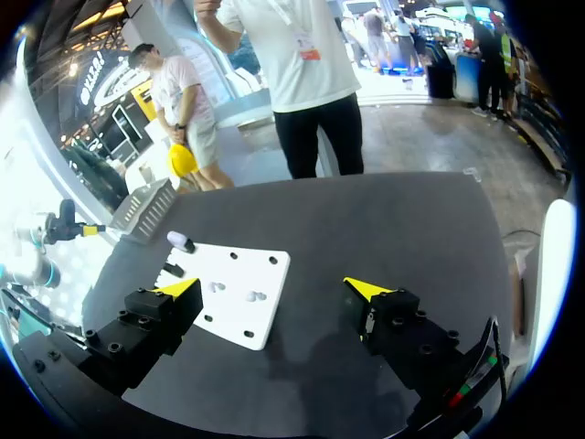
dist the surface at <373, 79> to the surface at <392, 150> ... 161.7 centimeters
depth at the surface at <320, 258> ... 28.3 centimeters
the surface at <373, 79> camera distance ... 205.4 centimeters
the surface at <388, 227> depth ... 26.9 centimeters
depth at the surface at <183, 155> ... 112.1 centimeters
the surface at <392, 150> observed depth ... 137.9 centimeters
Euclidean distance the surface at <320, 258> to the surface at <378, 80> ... 299.0 centimeters
